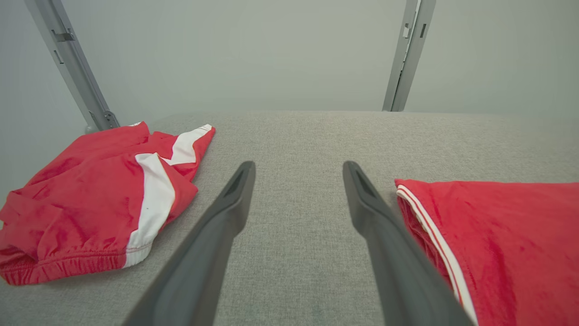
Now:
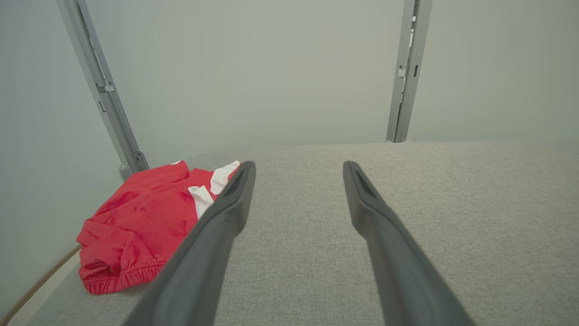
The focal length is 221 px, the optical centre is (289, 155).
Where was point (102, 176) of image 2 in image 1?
[64, 138]
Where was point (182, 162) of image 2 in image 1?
[143, 123]
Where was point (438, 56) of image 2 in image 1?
[450, 15]
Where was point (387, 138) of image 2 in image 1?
[384, 105]
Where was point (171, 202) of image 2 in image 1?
[113, 172]
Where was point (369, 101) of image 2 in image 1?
[368, 64]
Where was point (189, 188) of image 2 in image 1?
[137, 156]
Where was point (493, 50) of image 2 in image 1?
[511, 12]
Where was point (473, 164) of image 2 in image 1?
[482, 139]
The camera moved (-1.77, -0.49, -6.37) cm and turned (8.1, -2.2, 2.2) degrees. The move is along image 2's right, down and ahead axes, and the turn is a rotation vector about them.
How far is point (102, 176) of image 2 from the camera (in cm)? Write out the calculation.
Match in image 1: (64, 138)
Lens distortion: too large to triangulate
Depth by eye ~ 66.9 cm
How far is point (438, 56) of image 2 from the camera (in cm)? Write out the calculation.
Match in image 1: (450, 15)
Lens distortion: too large to triangulate
Depth by eye ~ 66.7 cm
